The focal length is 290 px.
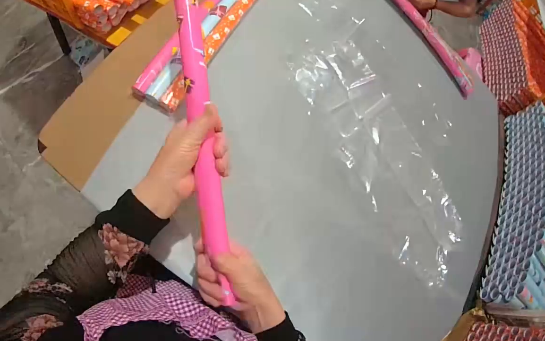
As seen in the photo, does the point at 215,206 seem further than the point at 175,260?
No

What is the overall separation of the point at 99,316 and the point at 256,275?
0.666 feet

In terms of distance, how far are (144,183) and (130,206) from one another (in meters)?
0.04

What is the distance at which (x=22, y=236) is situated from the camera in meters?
0.71

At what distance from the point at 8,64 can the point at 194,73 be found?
1148mm

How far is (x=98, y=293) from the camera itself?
0.29 m

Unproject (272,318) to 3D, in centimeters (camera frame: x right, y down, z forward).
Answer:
(0.8, 20.6, 37.3)

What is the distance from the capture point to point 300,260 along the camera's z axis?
48.5cm

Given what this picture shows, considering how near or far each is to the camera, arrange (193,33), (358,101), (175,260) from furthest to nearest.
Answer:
(358,101)
(175,260)
(193,33)

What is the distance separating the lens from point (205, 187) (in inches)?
13.31

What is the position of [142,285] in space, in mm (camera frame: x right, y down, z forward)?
(-217, 201, 439)

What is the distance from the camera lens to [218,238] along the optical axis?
344mm

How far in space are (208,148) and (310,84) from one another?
30.7 centimetres

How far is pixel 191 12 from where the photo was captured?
1.096 feet

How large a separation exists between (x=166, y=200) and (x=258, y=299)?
0.18 m

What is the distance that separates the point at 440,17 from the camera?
177.5 centimetres

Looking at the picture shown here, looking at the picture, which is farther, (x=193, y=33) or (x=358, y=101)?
(x=358, y=101)

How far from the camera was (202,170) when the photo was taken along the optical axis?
1.108 ft

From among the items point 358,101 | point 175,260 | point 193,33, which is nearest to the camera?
point 193,33

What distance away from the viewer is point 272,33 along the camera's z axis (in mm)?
597

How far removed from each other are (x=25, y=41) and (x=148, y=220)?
1.24m

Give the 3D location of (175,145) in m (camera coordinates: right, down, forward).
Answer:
(-0.113, -0.030, 0.326)
